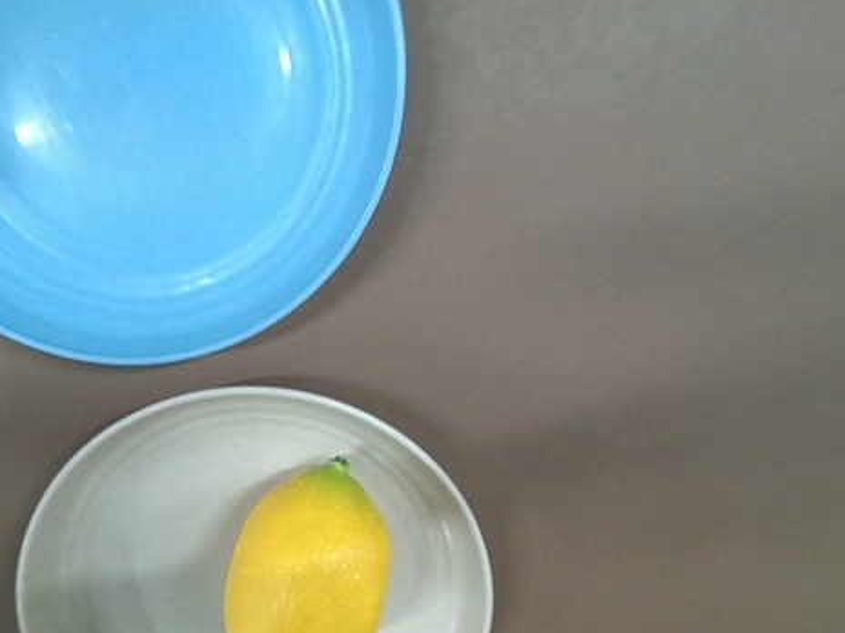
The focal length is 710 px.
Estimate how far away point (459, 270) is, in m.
0.277
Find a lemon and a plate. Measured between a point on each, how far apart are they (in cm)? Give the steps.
Lemon: pixel (312, 553), depth ≈ 24.9 cm
Plate: pixel (130, 539), depth ≈ 29.7 cm
Difference in the image plane ≈ 7.9 cm
Depth difference = 29.7 - 24.9 = 4.8 cm
Distance = √(difference in the image plane² + depth difference²) = √(7.9² + 4.8²) = 9.2 cm
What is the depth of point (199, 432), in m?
0.280
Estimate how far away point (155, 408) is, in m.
0.260
